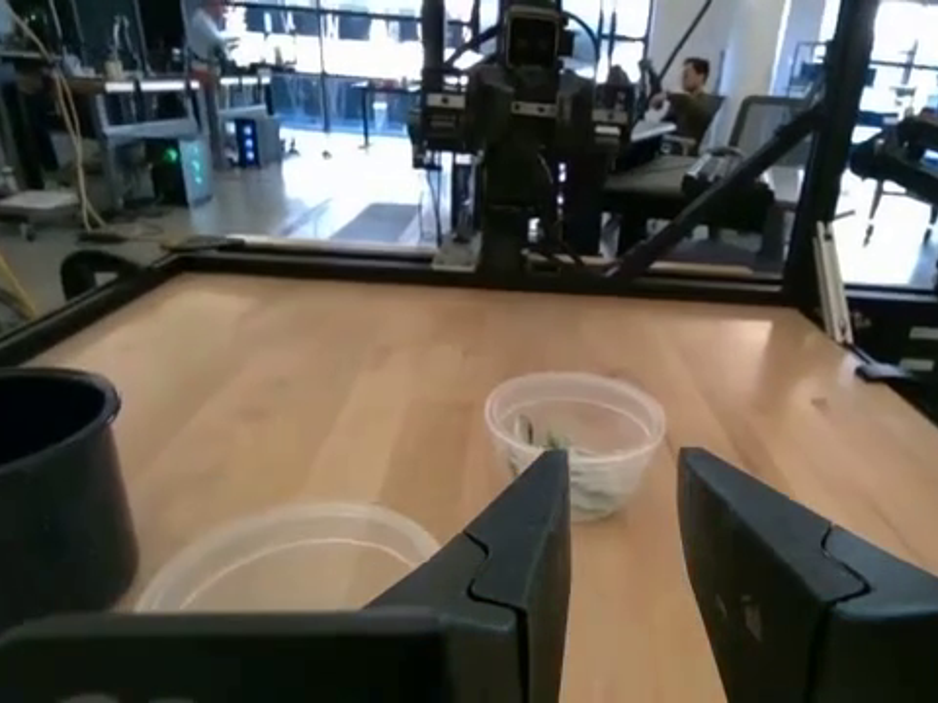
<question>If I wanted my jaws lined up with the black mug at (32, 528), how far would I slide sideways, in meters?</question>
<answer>Left: 0.216 meters</answer>
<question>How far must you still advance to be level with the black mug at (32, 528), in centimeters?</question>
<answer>Around 10.9 centimeters</answer>
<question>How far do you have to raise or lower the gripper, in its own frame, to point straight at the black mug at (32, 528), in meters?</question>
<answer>Down: 0.089 meters</answer>
